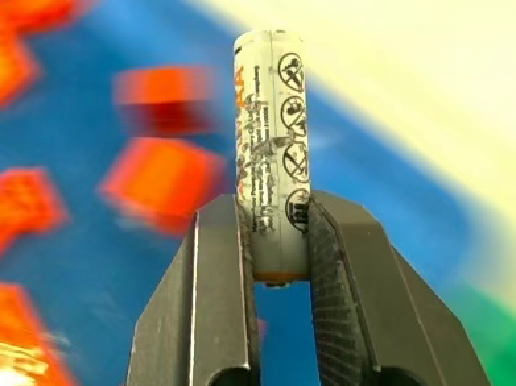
- Can u tell how long the battery is
- 50 mm.
- For a two-finger grasp, how wide is the battery?
- 13 mm.
- What depth does the camera see the battery at?
- 98 mm.
